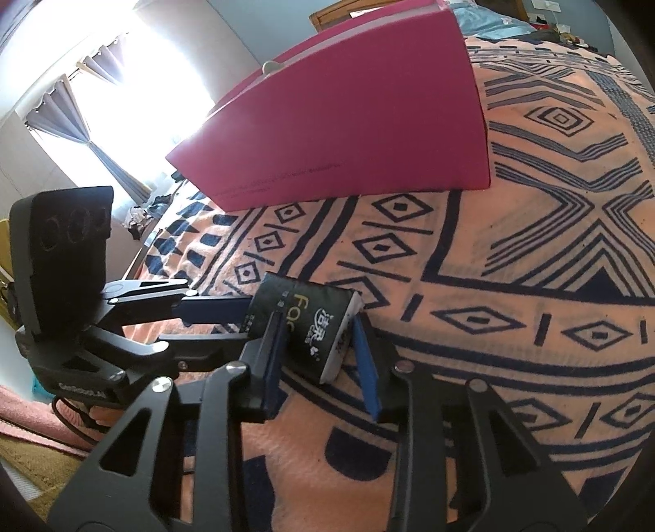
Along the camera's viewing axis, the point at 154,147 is 1917 mm out.
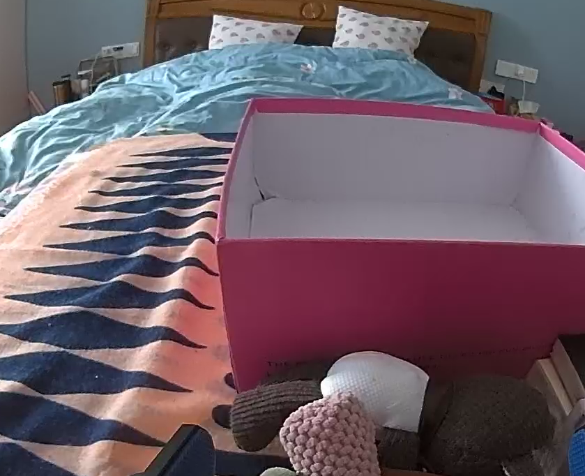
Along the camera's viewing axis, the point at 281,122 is 383 mm out.
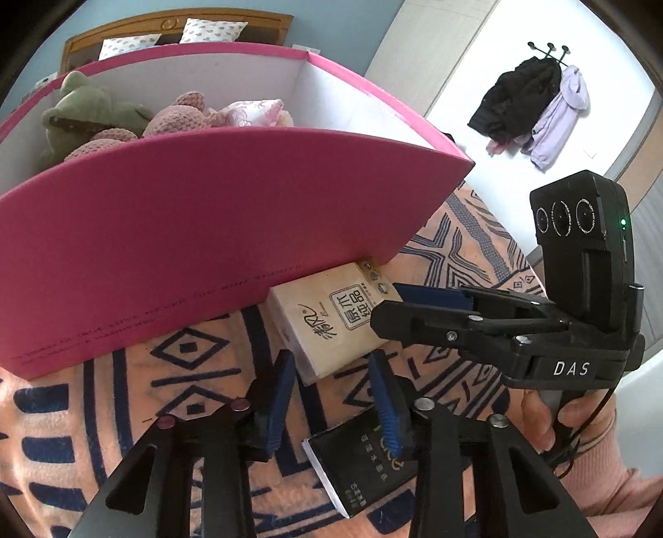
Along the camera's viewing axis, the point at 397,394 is 83 mm out.
